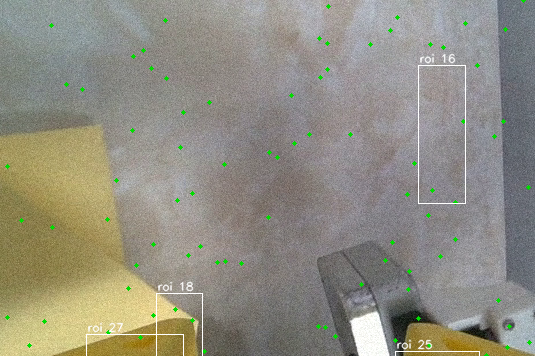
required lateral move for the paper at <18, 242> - Left.
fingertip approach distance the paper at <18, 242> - 34 mm.
